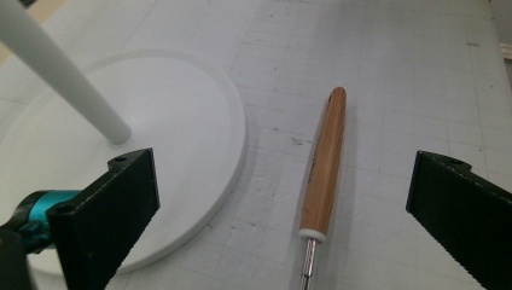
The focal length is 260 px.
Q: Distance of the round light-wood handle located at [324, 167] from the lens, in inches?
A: From the viewpoint of this photo, the round light-wood handle located at [324, 167] is 6.8 in away.
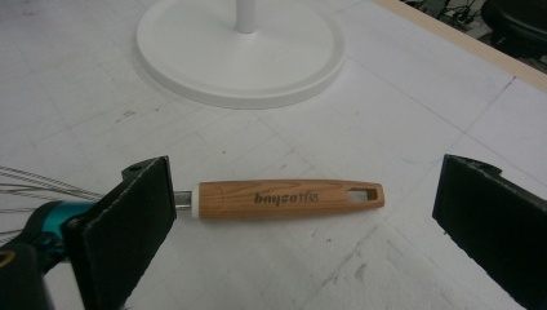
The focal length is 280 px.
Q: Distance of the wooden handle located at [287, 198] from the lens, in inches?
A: From the viewpoint of this photo, the wooden handle located at [287, 198] is 6.5 in away.
